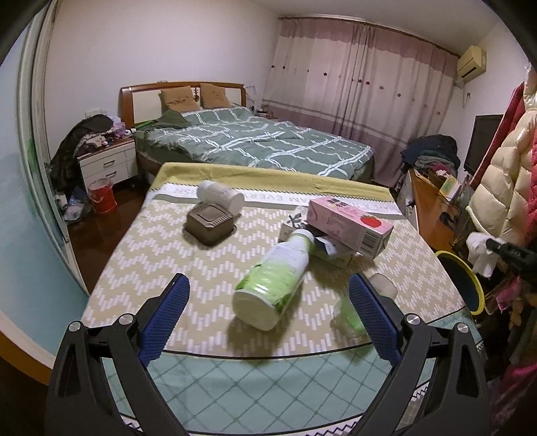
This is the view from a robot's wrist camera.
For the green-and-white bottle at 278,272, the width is 1.9 inches.
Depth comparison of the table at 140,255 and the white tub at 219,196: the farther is the white tub.
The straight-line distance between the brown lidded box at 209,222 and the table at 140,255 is 4.7 inches.
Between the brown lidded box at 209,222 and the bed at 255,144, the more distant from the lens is the bed.
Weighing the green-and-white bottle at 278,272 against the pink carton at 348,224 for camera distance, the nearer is the green-and-white bottle.
